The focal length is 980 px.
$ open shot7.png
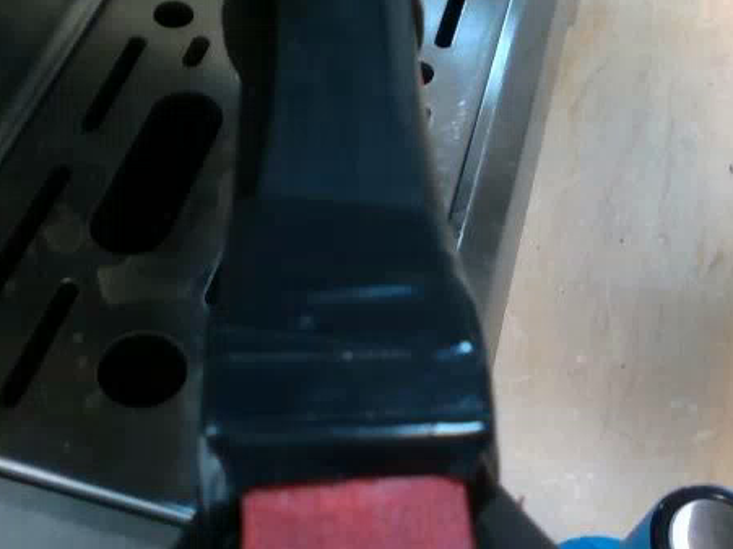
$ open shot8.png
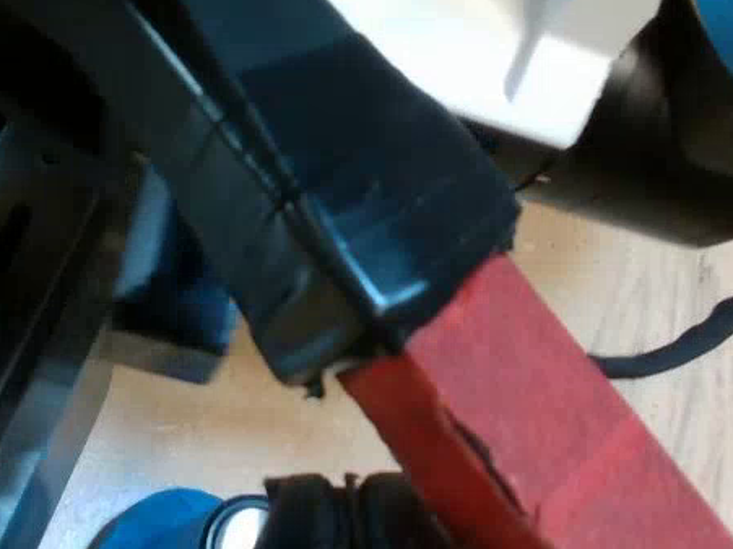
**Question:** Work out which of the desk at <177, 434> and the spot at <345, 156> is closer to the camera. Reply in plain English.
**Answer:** Of the desk at <177, 434> and the spot at <345, 156>, the shallower in depth is the spot at <345, 156>.

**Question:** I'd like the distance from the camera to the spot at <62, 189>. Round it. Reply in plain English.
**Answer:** The image puts the spot at <62, 189> at a depth of 24 cm.

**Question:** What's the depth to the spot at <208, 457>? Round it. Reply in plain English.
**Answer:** The image puts the spot at <208, 457> at a depth of 28 cm.

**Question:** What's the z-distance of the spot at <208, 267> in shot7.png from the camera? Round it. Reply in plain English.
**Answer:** From where the picture was taken, the spot at <208, 267> in shot7.png is about 23 cm away.

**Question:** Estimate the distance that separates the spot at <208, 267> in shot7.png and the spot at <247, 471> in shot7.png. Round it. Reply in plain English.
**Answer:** The distance of the spot at <208, 267> in shot7.png from the spot at <247, 471> in shot7.png is about 15 cm.

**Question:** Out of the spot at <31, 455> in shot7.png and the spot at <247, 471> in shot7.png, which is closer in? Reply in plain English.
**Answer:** Between the spot at <31, 455> in shot7.png and the spot at <247, 471> in shot7.png, the one more in the foreground is the spot at <247, 471> in shot7.png.

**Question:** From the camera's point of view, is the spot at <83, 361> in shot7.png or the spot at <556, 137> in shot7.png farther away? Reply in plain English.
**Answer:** Comparing the spot at <556, 137> in shot7.png with the spot at <83, 361> in shot7.png, the object at greater depth is the spot at <556, 137> in shot7.png.

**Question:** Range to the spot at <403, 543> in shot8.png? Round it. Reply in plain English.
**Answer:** The z-distance from the camera to the spot at <403, 543> in shot8.png is 9 cm.

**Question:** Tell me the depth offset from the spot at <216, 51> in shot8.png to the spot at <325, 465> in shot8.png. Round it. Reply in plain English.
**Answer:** Seen from the camera, the spot at <325, 465> in shot8.png lies further off than the spot at <216, 51> in shot8.png by about 19 cm.

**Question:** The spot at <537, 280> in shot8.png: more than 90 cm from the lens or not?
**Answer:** no

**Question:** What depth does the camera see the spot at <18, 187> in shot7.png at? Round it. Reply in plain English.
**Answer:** Judging by eye, the spot at <18, 187> in shot7.png is 24 cm from the camera.

